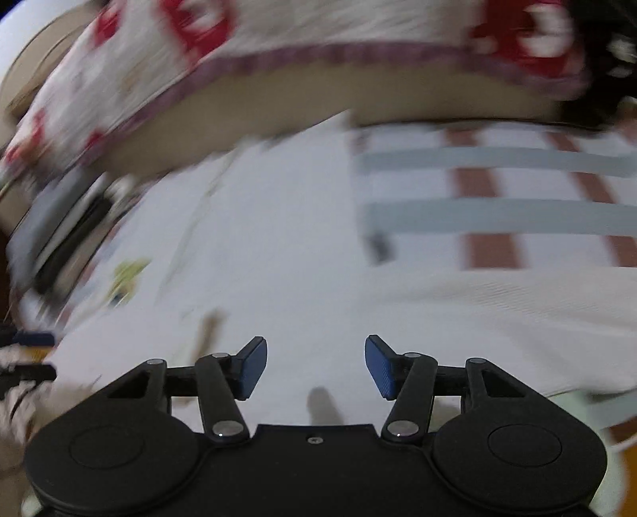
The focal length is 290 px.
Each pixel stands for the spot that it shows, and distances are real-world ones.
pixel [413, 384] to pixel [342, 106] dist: 59 centimetres.
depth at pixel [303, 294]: 33 centimetres.
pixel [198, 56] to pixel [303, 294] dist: 56 centimetres.
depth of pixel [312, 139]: 56 centimetres.
